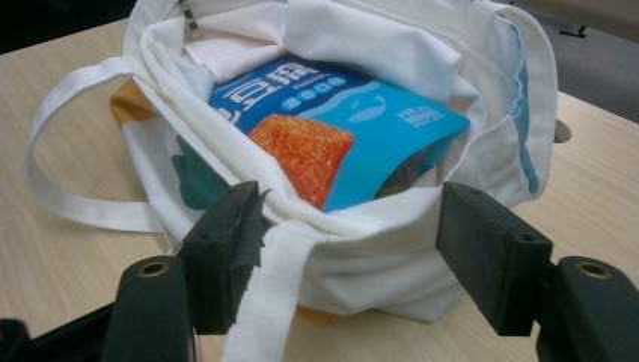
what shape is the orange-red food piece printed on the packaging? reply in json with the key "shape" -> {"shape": "roughly square"}
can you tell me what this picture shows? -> a black two-fingered gripper is in front of an open white cloth bag on a light wood table, with a blue snack packet inside the bag.
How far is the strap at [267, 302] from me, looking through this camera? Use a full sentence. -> From where the picture was taken, the strap at [267, 302] is about 125 millimetres away.
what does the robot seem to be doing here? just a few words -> handling a snack packet in a bag
